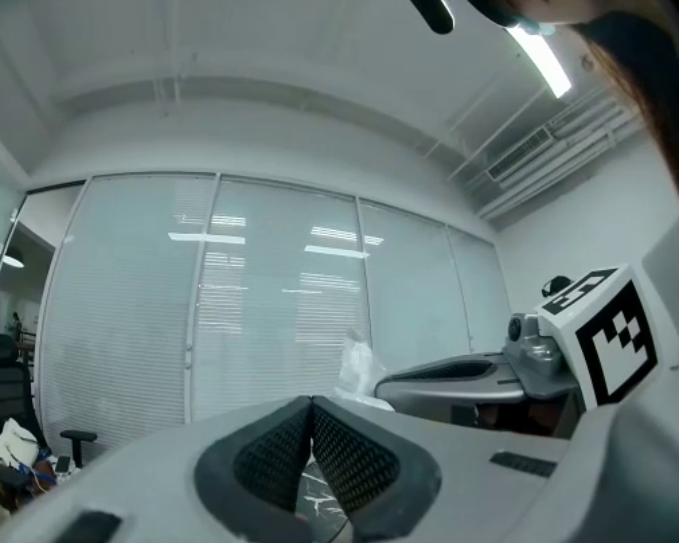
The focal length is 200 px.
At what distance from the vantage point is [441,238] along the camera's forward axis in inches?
78.65

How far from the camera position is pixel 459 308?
1.76 meters

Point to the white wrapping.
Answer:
(358, 366)

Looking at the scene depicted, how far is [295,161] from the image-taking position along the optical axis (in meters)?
1.58

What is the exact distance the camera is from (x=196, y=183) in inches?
46.11

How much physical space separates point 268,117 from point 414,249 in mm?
1853

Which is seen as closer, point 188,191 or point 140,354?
point 140,354

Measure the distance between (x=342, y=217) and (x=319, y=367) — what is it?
1088 mm

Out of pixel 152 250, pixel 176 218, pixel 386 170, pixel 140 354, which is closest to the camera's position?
pixel 140 354

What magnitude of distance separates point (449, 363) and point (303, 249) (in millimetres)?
1225

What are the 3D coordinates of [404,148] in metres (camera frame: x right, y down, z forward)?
(0.829, -1.538, 2.379)

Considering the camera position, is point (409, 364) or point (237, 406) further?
point (409, 364)

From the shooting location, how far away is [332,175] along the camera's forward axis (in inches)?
66.17

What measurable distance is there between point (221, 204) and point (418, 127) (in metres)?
2.22

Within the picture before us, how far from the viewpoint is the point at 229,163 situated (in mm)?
1332

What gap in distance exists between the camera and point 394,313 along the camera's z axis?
1.43 m

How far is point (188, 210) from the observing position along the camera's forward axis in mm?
1082

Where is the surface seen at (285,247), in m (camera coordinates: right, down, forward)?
(-0.339, -0.155, 1.265)
